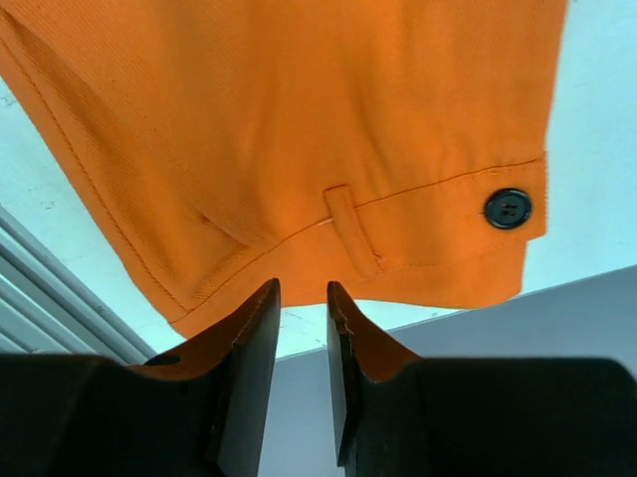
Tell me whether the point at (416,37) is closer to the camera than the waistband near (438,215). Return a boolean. true
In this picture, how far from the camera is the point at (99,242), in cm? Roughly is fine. ~22 centimeters
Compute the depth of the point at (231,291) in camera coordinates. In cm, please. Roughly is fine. ~22 centimeters
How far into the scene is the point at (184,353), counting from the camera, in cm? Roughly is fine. ~8 centimeters
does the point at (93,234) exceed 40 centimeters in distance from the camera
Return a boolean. false
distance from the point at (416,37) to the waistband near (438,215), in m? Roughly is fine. ~0.08 meters
